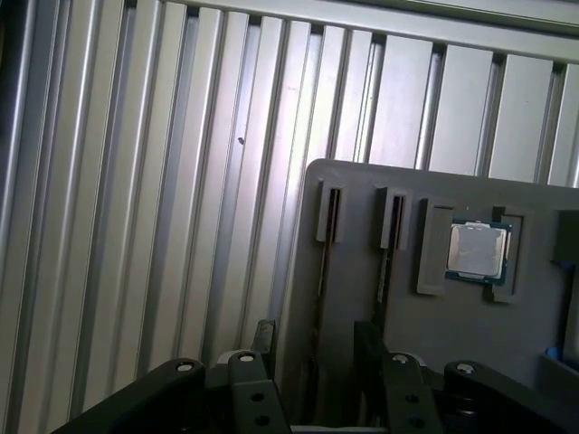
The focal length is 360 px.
How far away from the viewer does the surface at (377, 153) sit? Report lengths in cm. Return JSON.
Answer: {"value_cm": 22.7}
Not the pixel distance, the real one: how far is the ram @ (323, 272) from the grey tray @ (362, 185)? Report lengths in cm. Return JSON.
Answer: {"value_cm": 5.9}
Distance of the surface at (2, 359) from the lens? Report lengths in cm. Return JSON.
Answer: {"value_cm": 23.0}
dist the surface at (269, 318) to the surface at (2, 359)? Report lengths in cm. Return JSON.
Answer: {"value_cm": 17.5}
Guess how far the grey tray @ (362, 185) is from the lens. Report lengths in cm. Return JSON.
Answer: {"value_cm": 22.1}
Find the distance between the surface at (377, 153) and the surface at (202, 353). Report lengths in cm. Return JSON.
Answer: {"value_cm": 17.1}
Determine whether the ram @ (323, 272) is positioned at a distance of less than 44 cm from the camera. Return JSON.
Answer: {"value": true}
What's the distance from my viewpoint to the surface at (269, 318)? Report lengths in cm. Return JSON.
Answer: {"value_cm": 22.9}
